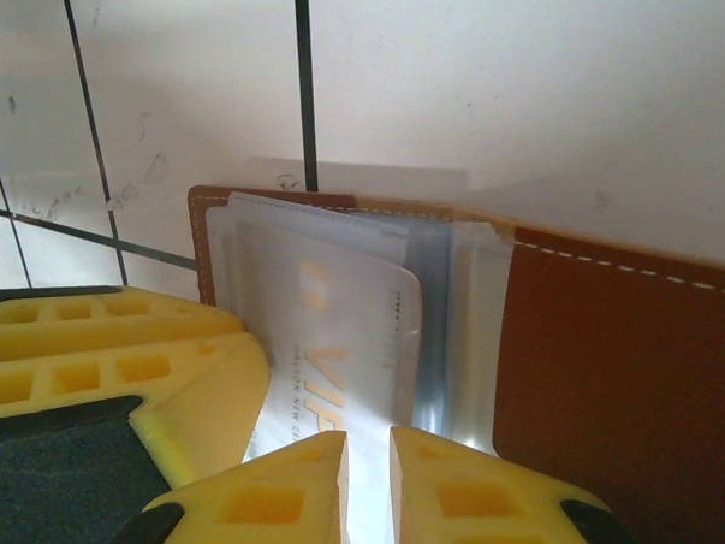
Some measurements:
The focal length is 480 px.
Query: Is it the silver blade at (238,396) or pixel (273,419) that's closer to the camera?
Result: I don't see any silver blade in this image.
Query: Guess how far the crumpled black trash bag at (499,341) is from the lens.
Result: I can't see the crumpled black trash bag here.
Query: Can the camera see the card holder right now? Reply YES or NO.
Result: YES
